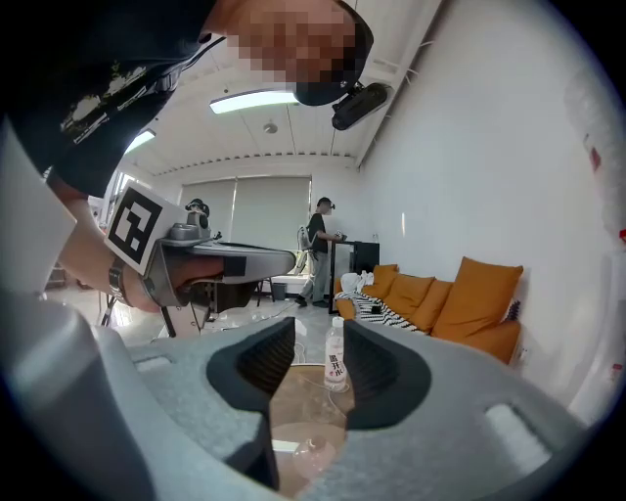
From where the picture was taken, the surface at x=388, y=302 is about 1.25m away.
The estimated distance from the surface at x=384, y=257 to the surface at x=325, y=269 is 1.00m.
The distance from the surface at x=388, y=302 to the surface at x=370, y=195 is 2.04m.
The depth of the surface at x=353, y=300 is 1.48m.
